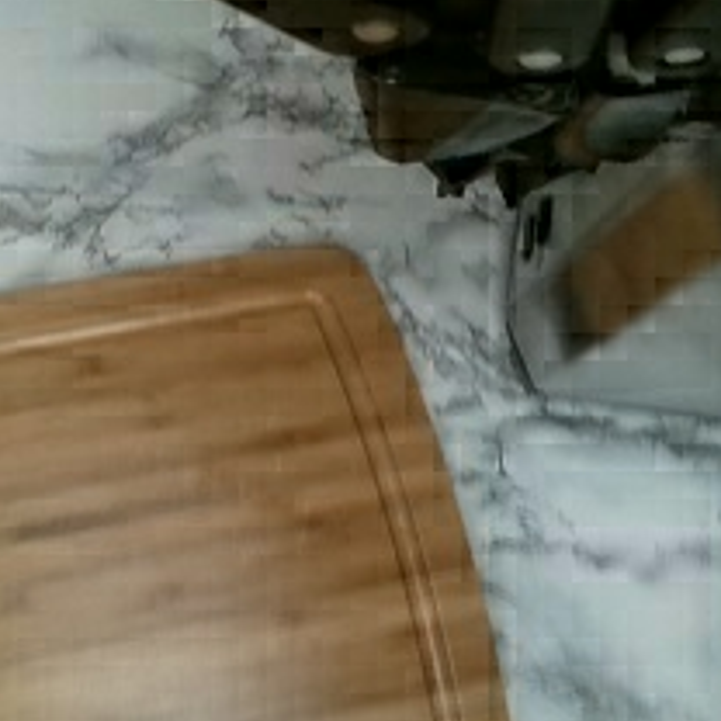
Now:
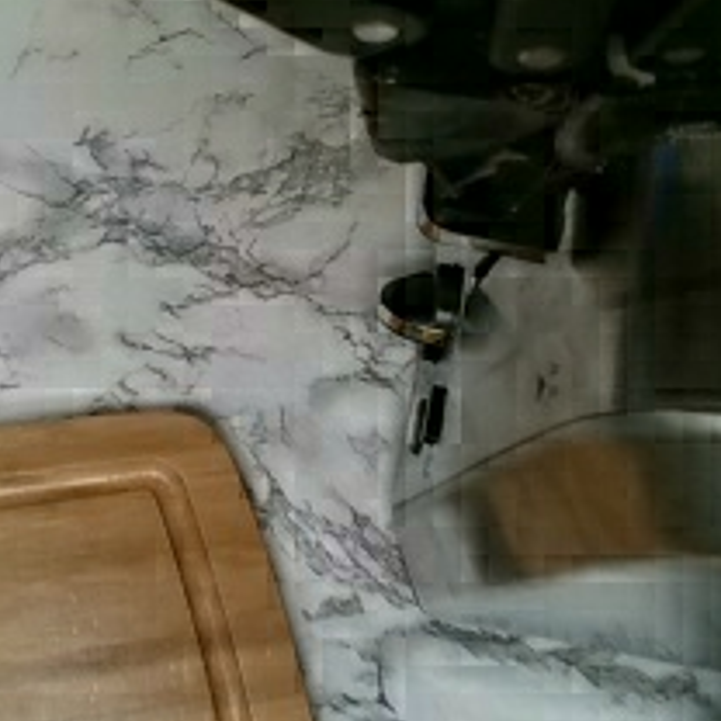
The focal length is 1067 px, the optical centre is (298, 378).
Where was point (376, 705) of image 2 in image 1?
[497, 477]
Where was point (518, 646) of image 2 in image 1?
[612, 426]
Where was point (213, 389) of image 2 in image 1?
[348, 231]
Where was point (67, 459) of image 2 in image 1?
[241, 287]
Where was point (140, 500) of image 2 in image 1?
[301, 317]
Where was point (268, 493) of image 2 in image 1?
[400, 314]
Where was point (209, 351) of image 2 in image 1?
[342, 201]
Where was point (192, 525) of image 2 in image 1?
[344, 335]
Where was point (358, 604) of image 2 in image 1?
[478, 399]
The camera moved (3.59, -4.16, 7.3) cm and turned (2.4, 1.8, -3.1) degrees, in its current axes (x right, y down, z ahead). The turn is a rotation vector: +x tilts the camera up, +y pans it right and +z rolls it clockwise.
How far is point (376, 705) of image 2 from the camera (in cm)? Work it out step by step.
Match in image 1: (497, 477)
Lens distortion: small
Corrected for the turn = (497, 477) rotated by (-2.4, -1.8, 3.1) degrees = (457, 531)
Parallax in y = 531 - 705 = -174 px
Pixels from centre = 531 - 378 = 153 px
Depth = (focal length * move down - pixels from centre * move ahead) / parallax = (1067 * (-4.16) - 153 * 7.3) / (-174) = (-4438.72 - 1116.9) / (-174) = -5555.62 / (-174) = 31.9 cm
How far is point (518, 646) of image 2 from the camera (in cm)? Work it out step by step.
Match in image 1: (612, 426)
Lens distortion: small
Corrected for the turn = (612, 426) rotated by (-2.4, -1.8, 3.1) degrees = (573, 486)
Parallax in y = 486 - 646 = -160 px
Pixels from centre = 486 - 378 = 108 px
Depth = (focal length * move down - pixels from centre * move ahead) / parallax = (1067 * (-4.16) - 108 * 7.3) / (-160) = (-4438.72 - 788.4) / (-160) = -5227.12 / (-160) = 32.7 cm
